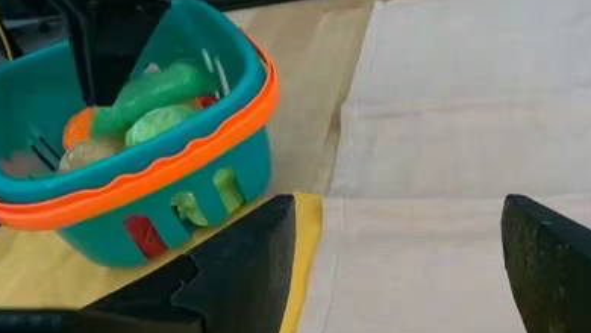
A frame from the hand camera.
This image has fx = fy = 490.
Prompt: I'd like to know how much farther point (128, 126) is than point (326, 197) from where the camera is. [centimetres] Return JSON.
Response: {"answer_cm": 5.0}

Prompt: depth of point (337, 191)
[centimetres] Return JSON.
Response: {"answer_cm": 32.4}

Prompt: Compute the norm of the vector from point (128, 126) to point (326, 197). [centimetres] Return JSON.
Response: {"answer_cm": 15.8}

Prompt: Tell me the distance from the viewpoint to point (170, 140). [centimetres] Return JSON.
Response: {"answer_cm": 25.9}

